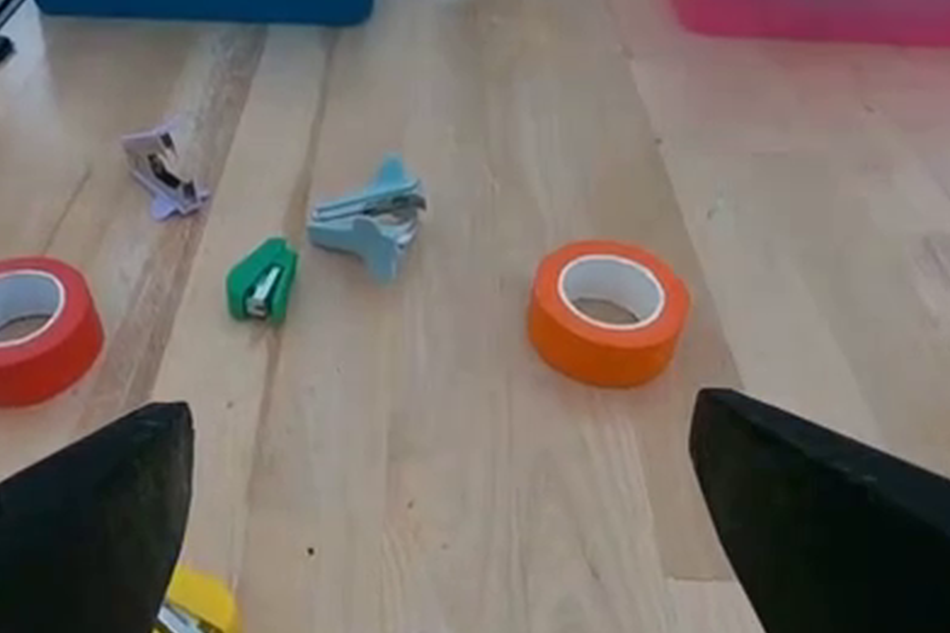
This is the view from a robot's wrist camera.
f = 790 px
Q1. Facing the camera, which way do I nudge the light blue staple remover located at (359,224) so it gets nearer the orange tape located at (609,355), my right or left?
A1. Left.

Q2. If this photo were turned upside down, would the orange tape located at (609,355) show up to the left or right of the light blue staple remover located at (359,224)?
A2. Left.

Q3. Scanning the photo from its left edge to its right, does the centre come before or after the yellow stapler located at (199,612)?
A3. After.

